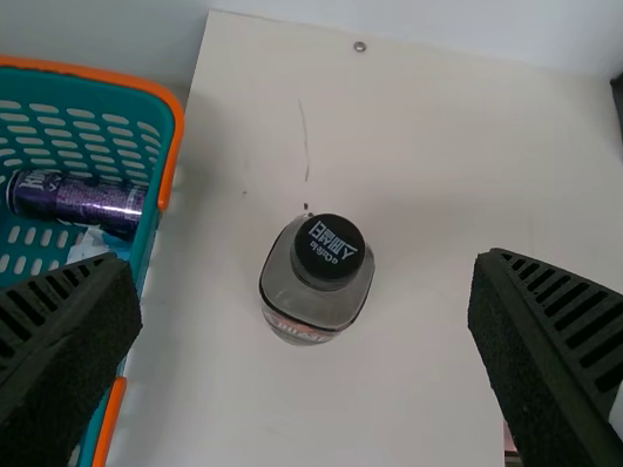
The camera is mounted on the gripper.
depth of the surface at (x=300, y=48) 19.6 inches
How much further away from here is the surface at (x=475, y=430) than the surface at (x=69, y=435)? 11.2 inches
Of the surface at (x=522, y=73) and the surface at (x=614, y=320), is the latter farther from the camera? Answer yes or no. No
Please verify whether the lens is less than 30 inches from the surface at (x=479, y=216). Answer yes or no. Yes
